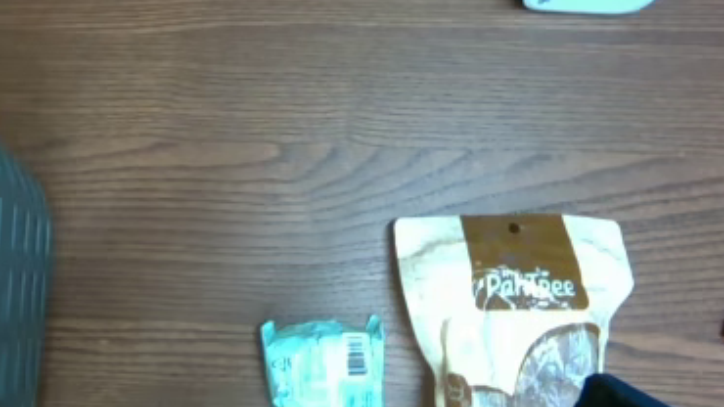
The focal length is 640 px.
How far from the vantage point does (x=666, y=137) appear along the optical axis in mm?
474

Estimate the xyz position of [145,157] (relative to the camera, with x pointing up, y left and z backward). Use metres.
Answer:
(0.032, 0.149, -0.422)

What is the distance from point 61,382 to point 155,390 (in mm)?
62

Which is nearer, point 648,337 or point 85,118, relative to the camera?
point 85,118

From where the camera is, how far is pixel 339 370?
1.314 ft

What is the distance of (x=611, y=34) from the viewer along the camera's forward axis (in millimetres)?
480

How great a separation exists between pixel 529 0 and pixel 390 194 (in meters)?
0.17

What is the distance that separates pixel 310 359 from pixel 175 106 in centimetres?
19.3

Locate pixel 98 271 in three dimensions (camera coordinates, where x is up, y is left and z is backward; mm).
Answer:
(-46, 176, -408)

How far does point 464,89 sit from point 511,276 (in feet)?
0.45

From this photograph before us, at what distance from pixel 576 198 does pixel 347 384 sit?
20.1 centimetres

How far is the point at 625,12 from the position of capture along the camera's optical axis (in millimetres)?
475

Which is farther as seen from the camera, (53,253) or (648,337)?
(648,337)

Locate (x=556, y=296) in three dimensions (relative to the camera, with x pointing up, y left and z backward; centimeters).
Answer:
(-5.6, -11.6, -41.1)

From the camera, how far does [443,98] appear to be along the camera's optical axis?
1.497 feet

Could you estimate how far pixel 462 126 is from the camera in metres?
0.46

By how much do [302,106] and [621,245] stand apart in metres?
0.23

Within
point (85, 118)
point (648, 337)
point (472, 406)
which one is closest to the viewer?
point (472, 406)

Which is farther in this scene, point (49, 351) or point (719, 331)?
point (719, 331)

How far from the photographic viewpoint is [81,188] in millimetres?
413

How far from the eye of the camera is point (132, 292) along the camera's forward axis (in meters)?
0.41

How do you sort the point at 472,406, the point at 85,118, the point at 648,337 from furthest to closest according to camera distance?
1. the point at 648,337
2. the point at 85,118
3. the point at 472,406

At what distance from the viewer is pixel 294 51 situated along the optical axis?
44.7cm
